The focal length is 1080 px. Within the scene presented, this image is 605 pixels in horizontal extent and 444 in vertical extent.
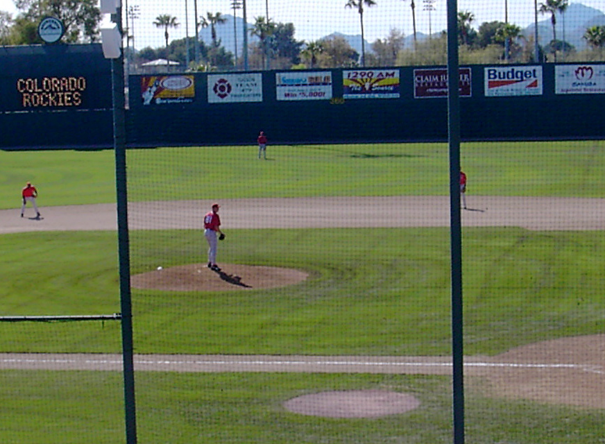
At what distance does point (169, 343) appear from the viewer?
19.8 m

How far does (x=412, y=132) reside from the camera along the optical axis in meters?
17.0

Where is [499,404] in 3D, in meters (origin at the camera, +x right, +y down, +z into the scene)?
(2.83, 2.61, 15.63)

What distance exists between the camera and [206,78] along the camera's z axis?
31.4 feet

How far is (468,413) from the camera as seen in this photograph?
15.2 metres

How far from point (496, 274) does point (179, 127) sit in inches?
650

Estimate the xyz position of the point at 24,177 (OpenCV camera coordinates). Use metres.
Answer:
(-13.47, -2.18, 52.61)

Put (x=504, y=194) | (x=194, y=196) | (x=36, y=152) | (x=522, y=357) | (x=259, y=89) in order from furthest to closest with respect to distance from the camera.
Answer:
(x=36, y=152) → (x=504, y=194) → (x=522, y=357) → (x=194, y=196) → (x=259, y=89)

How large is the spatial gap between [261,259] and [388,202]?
11.9 metres

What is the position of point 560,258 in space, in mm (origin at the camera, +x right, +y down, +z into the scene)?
(6706, 943, 28150)

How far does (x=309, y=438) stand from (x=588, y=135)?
5.26 meters

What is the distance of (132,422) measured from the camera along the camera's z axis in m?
8.80

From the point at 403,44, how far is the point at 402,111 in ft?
19.7

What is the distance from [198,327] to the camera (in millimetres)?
21104

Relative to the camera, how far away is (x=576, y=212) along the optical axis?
118 ft

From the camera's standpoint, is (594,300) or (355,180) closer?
(594,300)

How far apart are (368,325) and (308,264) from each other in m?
6.85

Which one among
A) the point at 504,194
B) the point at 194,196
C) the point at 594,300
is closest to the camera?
the point at 194,196

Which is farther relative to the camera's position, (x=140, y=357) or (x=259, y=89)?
(x=140, y=357)

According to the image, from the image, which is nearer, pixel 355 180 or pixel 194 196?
pixel 194 196

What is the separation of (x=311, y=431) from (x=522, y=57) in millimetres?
6077

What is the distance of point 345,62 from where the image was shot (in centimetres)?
1081

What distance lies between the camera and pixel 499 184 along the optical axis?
144 ft
